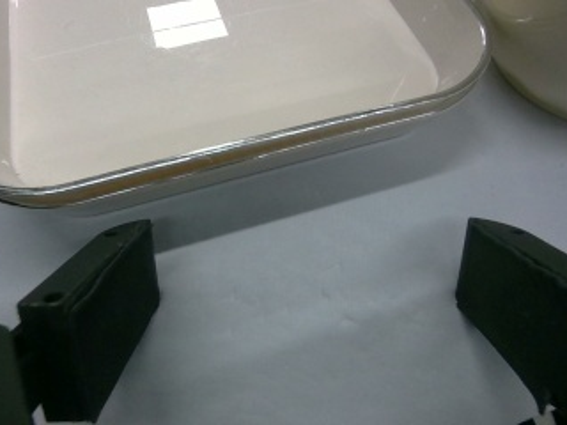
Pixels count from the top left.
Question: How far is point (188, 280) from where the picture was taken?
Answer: 11.6 centimeters

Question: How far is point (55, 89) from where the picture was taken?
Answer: 13.9 centimeters

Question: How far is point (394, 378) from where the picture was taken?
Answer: 10.5 centimeters

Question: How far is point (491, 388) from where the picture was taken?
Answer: 10.5 centimeters

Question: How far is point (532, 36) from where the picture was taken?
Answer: 13.0 centimeters

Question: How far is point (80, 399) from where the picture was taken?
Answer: 6.4 centimeters

